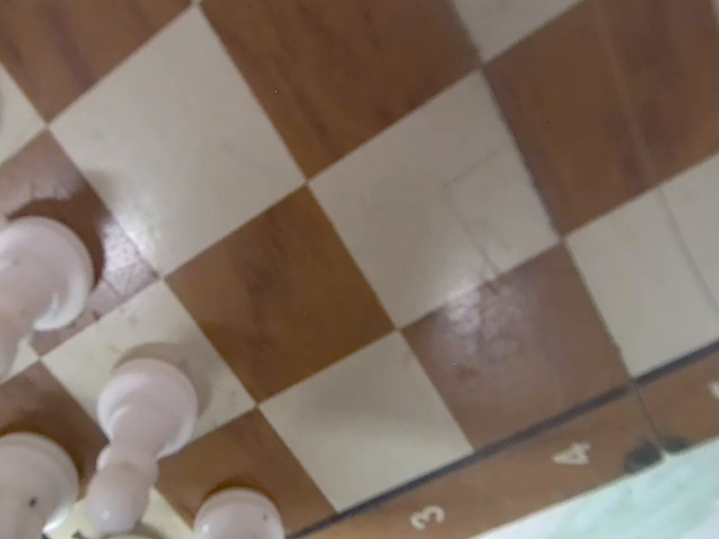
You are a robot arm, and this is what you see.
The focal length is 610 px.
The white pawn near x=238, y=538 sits 4 inches from the camera.
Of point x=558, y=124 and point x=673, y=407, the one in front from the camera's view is point x=558, y=124.
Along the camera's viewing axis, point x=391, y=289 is 4 inches out.
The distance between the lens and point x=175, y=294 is 3 inches.
